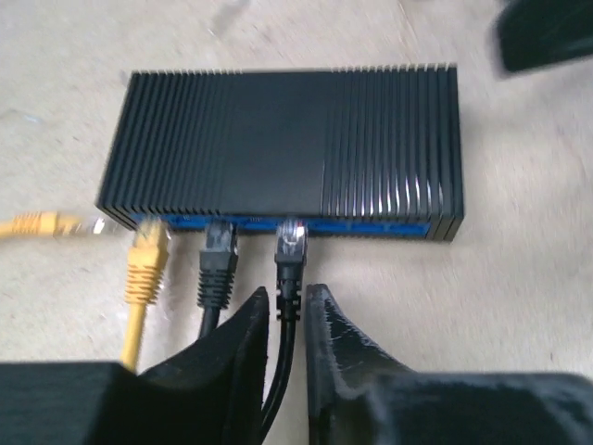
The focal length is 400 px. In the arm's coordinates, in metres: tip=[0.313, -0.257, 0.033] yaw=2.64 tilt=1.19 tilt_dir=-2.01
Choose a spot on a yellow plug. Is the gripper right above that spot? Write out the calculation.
Yellow plug: pixel (148, 254)
Spot straight below the gripper: (293, 291)
Error right in the image ≈ -0.055 m
Error up in the image ≈ 0.013 m
Image right, in the arm's axes = (cos(yaw), sin(yaw)) = (cos(2.64), sin(2.64)) = (-0.877, 0.481)
Image up, in the arm's axes = (-sin(yaw), cos(yaw)) = (-0.481, -0.877)
Move = error right · image right + error up · image up = -0.055 · (-0.877, 0.481) + 0.013 · (-0.481, -0.877) = (0.042, -0.038) m
New position = tip + move = (0.313, -0.257) + (0.042, -0.038) = (0.355, -0.295) m
Length of the move = √(0.042² + (-0.038)²) = 0.057 m
Lined up (within 0.02 m)? 0.057 ≥ 0.02, so no
